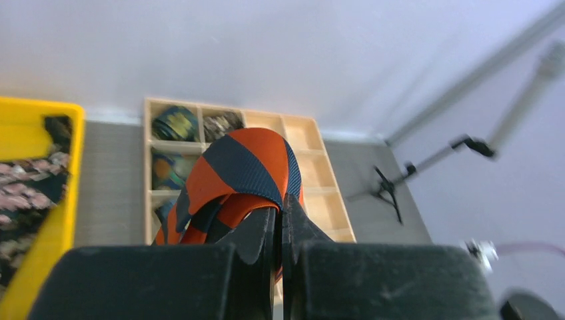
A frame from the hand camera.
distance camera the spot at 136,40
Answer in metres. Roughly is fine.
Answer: 0.49 metres
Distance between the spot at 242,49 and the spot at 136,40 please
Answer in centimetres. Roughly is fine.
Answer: 19 centimetres
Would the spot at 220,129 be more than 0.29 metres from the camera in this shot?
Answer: Yes
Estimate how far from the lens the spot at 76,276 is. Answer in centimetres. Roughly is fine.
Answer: 3 centimetres
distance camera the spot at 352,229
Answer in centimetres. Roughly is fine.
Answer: 75 centimetres
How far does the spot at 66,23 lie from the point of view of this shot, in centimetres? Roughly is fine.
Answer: 44 centimetres
